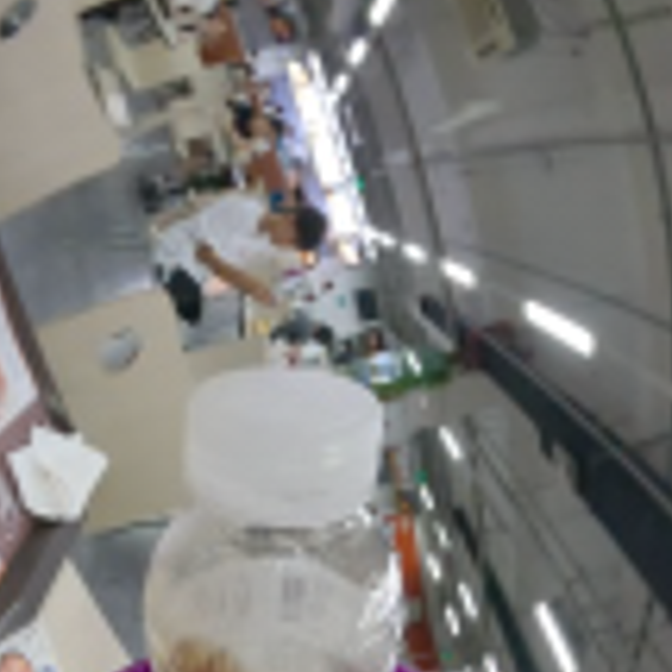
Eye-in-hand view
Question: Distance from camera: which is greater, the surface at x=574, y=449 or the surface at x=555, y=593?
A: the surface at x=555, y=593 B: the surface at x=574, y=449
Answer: A

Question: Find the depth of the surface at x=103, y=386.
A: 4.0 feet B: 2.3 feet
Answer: B

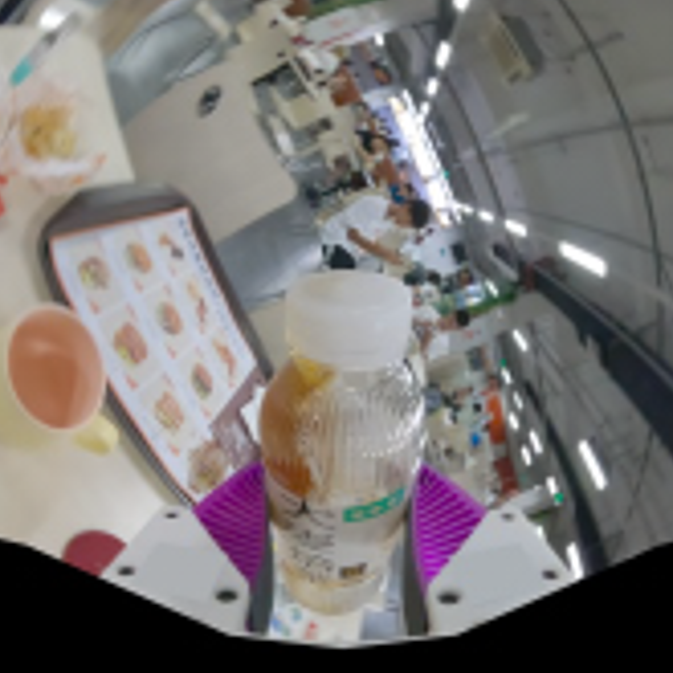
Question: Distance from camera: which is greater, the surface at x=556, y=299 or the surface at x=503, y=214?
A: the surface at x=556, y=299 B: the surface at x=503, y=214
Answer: B

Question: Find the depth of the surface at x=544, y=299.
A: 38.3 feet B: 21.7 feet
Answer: B

